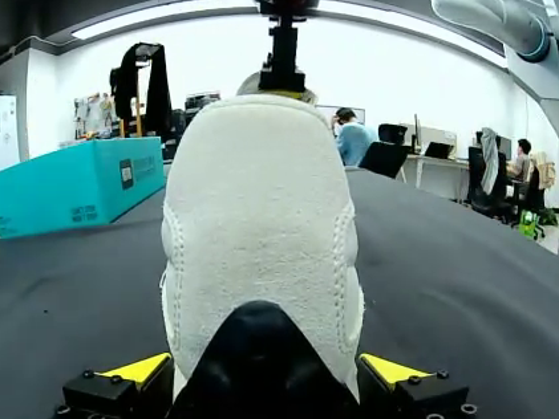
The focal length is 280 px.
Q1. Need the farther of point (469, 101) and point (274, 336) from the camera.
A1. Point (469, 101).

Q2. Need the farther of point (312, 304) and point (441, 244) from the camera.
A2. Point (441, 244).

Q3. Need the farther of point (487, 131) and point (308, 231) from the camera.
A3. Point (487, 131).

Q4. Estimate the distance that separates point (132, 55) and point (308, 231). [millimeters]
A4. Approximately 2562 millimeters.

Q5. I want to know how far point (441, 244) is from point (312, 304). [millimeters]
A5. Approximately 283 millimeters.

Q6. what is distance between point (469, 101) and point (274, 336)
[millimeters]
A6. Approximately 4485 millimeters.

Q7. Distance of point (132, 55) from the lens in millimeters?
A7. Approximately 1873 millimeters.

